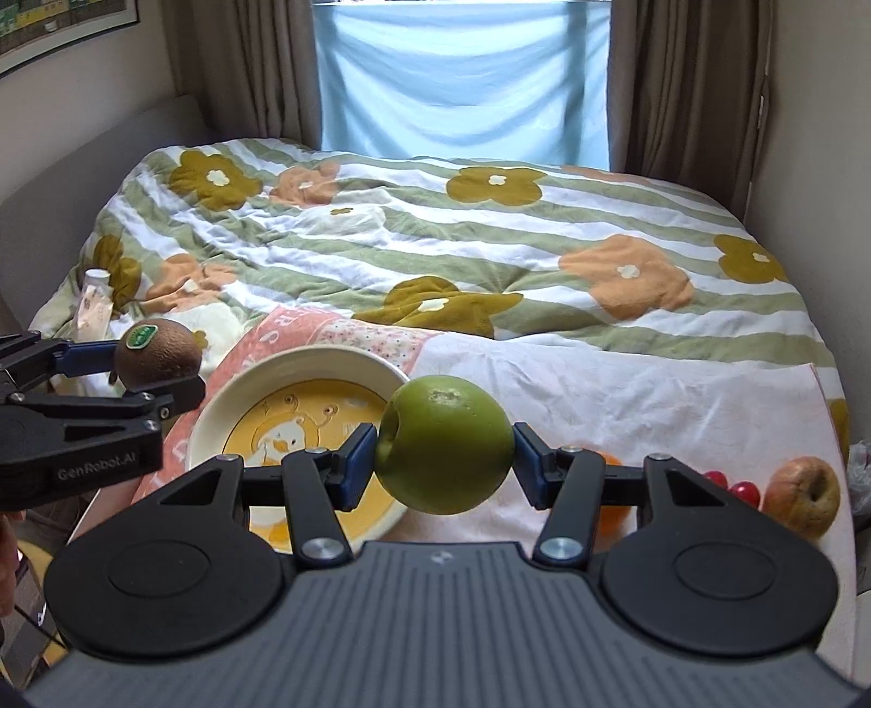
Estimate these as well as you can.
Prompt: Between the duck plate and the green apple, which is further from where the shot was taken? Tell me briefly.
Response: I'd go with the duck plate.

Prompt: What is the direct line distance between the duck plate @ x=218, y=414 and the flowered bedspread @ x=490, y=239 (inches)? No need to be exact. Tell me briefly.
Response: My estimate is 27in.

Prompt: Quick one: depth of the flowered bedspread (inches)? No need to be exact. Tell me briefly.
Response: It's about 34in away.

